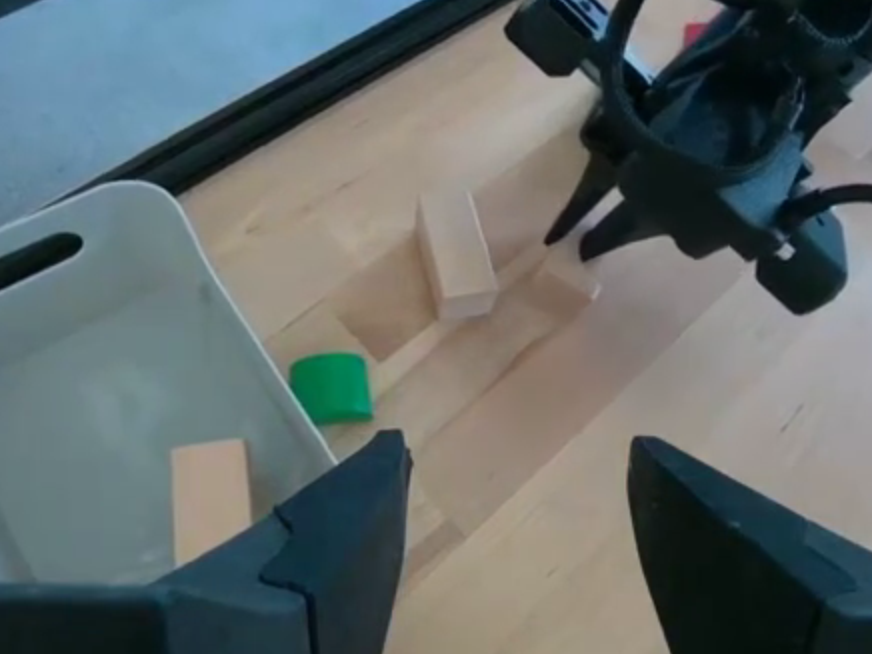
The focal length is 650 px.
### Turning the camera which way, left or right, would fail to move the white bin at (9, 405) toward the centre of the frame?
A) left B) right
B

### A horizontal line sweeps down the photo from the top edge. Which of the green block at (329, 375) or the wood block at (453, 247) does it touch first?
A) the wood block B) the green block
A

